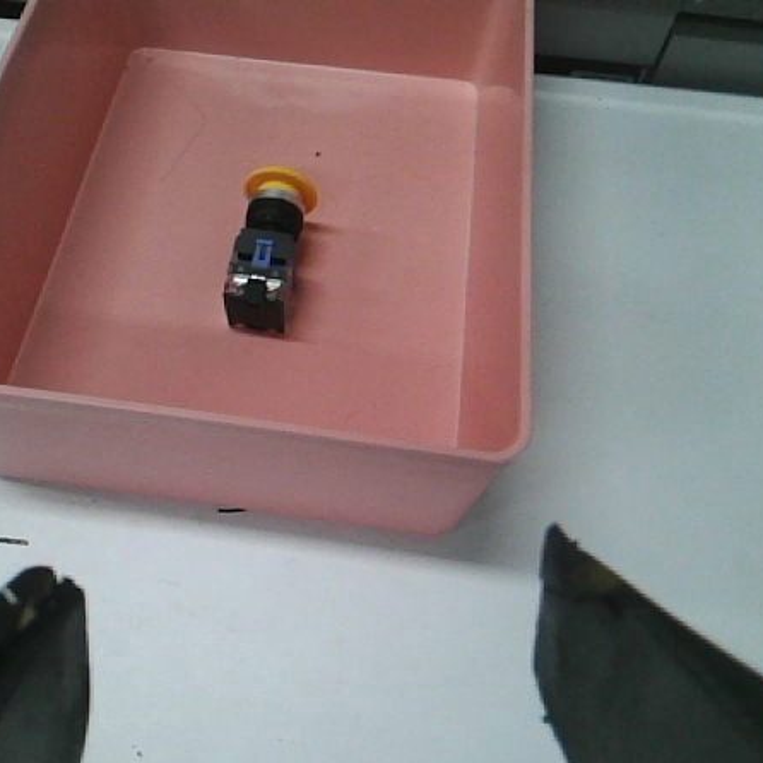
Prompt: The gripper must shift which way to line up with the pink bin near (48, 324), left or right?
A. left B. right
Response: A

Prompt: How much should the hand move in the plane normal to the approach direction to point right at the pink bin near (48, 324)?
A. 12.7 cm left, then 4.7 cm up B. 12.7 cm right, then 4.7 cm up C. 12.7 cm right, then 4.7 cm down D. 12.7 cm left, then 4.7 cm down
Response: D

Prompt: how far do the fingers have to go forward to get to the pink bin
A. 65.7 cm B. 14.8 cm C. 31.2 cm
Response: C

